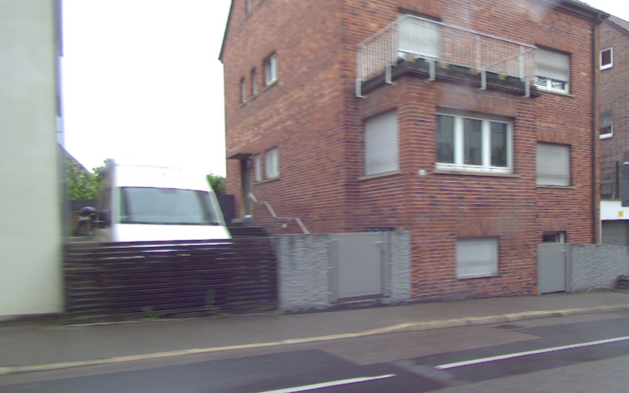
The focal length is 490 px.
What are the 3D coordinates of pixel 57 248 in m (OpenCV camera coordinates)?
(-3.89, 0.77, 7.85)

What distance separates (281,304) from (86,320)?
304 centimetres

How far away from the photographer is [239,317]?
8.18m

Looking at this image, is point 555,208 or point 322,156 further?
point 555,208

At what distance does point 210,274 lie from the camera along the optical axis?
8.25m

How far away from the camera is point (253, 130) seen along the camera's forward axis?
1722 centimetres

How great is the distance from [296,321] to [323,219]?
4.41 metres

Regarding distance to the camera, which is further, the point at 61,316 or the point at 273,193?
the point at 273,193

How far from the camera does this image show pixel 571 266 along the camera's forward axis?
40.8 ft

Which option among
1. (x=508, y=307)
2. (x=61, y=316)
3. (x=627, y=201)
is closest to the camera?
(x=61, y=316)

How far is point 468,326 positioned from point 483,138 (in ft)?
15.6

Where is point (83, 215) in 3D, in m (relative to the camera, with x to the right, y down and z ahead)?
(-8.07, 0.66, 18.20)

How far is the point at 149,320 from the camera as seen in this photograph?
306 inches

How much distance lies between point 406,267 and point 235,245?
3616mm

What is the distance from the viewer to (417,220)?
33.4ft

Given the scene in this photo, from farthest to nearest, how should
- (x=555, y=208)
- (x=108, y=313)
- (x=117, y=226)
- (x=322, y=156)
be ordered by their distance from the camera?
(x=555, y=208) > (x=322, y=156) > (x=117, y=226) > (x=108, y=313)

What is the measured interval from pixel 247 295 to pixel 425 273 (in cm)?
390

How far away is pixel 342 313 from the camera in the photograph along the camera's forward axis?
29.1 ft

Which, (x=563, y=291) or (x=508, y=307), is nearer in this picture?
(x=508, y=307)

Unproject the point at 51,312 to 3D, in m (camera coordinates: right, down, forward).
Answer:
(-3.96, 1.69, 7.76)

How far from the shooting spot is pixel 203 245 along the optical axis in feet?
26.9

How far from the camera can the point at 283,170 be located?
49.4 feet

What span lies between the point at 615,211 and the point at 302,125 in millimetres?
11650
